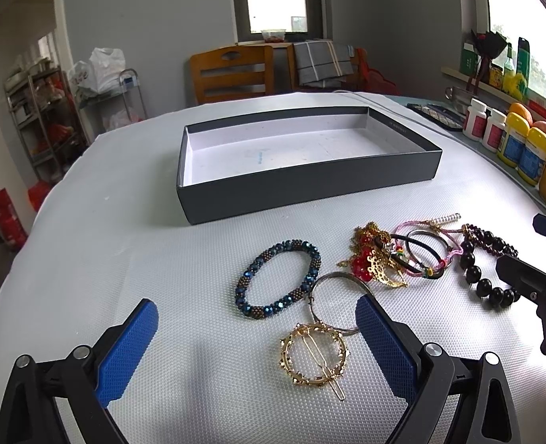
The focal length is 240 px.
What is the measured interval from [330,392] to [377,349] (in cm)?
4.5

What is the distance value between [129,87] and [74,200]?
93.5cm

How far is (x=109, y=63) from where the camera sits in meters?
0.73

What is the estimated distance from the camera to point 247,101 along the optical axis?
531 mm

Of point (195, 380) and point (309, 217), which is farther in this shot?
point (309, 217)

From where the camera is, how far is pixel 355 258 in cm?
16.9

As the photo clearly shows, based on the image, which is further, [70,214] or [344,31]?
[344,31]

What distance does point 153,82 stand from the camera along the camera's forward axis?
3.278ft

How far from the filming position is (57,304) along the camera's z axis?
143 mm

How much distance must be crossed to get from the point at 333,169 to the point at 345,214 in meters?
0.04

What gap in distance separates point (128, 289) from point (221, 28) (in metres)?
1.32

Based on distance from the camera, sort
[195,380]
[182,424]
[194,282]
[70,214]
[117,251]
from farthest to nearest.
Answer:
[70,214]
[117,251]
[194,282]
[195,380]
[182,424]

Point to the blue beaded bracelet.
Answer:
(278,279)

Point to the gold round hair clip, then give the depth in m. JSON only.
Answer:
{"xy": [313, 359], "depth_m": 0.122}

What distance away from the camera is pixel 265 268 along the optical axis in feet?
0.57

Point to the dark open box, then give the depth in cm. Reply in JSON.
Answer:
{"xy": [308, 190], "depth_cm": 22.0}

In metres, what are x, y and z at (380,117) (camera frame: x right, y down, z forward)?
(0.169, -0.164, 0.332)

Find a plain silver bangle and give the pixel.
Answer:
(332, 286)

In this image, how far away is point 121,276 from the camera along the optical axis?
169 mm

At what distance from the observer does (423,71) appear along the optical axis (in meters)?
0.86

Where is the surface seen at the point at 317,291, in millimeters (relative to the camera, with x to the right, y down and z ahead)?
(30, 46, 157)
